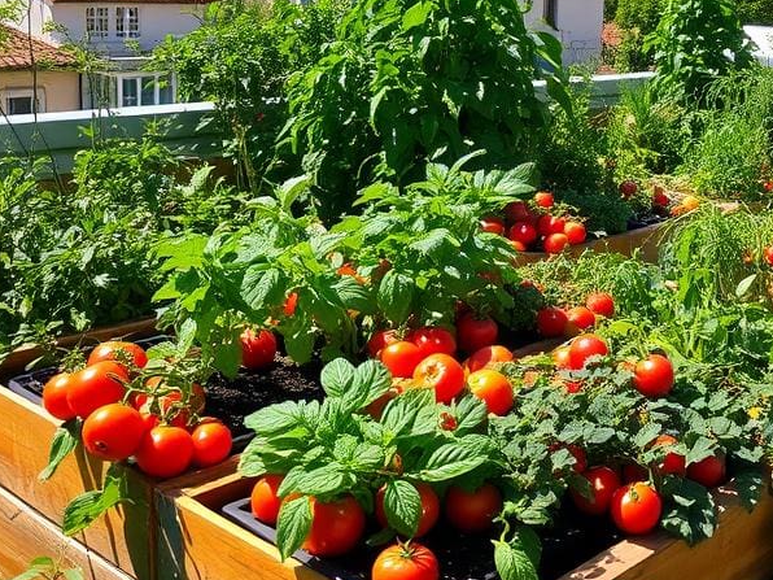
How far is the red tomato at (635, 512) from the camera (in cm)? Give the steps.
Edges: (636, 481), (636, 536)
Actual size ≈ 10.1 cm
Apparent size = 536 - 481 = 55 px
Focal length ≈ 1120 px
Distance = focal length × actual size / apparent size = 1120 × 10.1 / 55 = 205.7 cm
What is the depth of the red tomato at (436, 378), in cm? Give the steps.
Edges: (421, 360), (462, 393)
Actual size ≈ 10.7 cm
Apparent size = √((462 - 421)² + (393 - 360)²) = 53 px
Distance = focal length × actual size / apparent size = 1120 × 10.7 / 53 = 226.1 cm
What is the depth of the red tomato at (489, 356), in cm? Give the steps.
Edges: (465, 365), (510, 350)
Actual size ≈ 10.6 cm
Apparent size = √((510 - 465)² + (365 - 350)²) = 47 px
Distance = focal length × actual size / apparent size = 1120 × 10.6 / 47 = 252.6 cm
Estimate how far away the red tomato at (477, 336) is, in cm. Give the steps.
Edges: (456, 335), (498, 335)
Actual size ≈ 10.4 cm
Apparent size = 498 - 456 = 42 px
Distance = focal length × actual size / apparent size = 1120 × 10.4 / 42 = 277.3 cm
